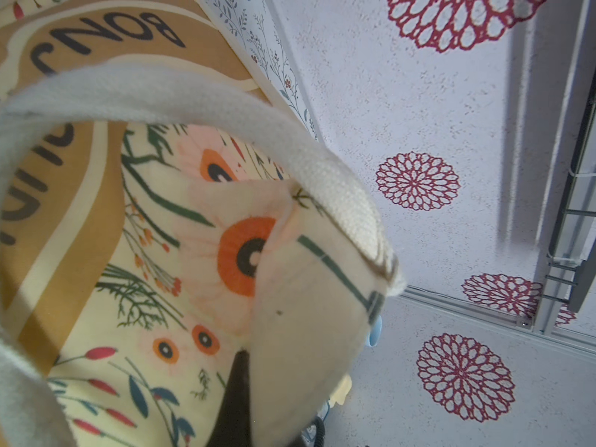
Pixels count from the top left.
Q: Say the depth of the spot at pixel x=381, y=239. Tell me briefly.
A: Around 0.10 m.
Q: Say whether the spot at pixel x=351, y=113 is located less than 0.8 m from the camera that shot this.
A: Yes
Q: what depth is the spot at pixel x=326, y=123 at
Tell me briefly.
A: 0.60 m or so.
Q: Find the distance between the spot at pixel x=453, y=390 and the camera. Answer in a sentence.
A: It's 0.77 m away.
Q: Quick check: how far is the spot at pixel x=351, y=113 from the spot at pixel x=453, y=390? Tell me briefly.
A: Approximately 0.74 m.
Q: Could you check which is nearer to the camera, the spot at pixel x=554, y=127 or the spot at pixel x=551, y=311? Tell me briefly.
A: The spot at pixel x=554, y=127, by the look of it.
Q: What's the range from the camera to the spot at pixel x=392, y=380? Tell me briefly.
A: Somewhere near 0.83 m.
